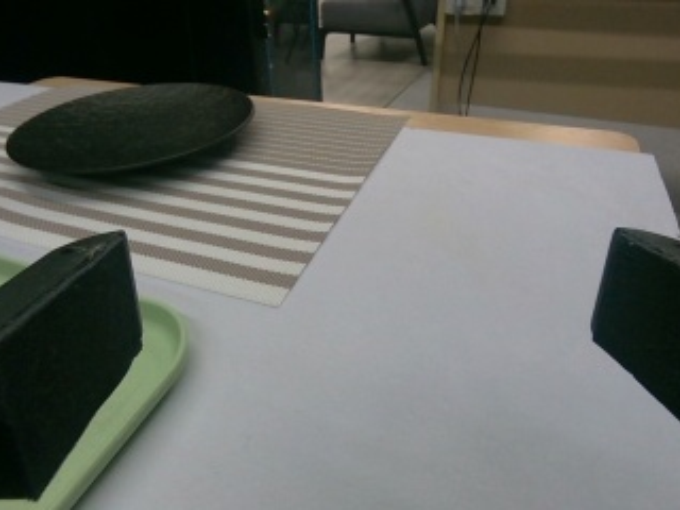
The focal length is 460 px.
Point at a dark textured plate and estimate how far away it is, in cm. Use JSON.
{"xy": [132, 128], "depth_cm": 43.4}
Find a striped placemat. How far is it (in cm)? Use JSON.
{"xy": [226, 217], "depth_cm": 31.4}
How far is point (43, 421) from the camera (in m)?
0.063
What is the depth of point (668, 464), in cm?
16.5
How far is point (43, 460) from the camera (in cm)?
6.4
